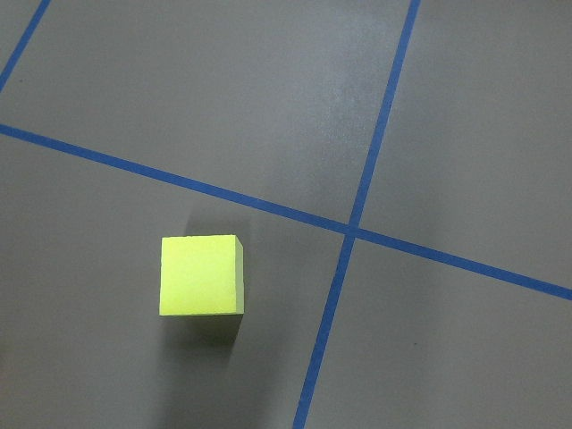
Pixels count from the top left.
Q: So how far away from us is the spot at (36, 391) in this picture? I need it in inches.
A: That's 14.2 in.
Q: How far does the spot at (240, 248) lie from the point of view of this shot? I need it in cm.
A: Depth: 36.9 cm.
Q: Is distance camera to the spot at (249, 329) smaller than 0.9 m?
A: Yes
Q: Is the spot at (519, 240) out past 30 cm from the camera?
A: Yes
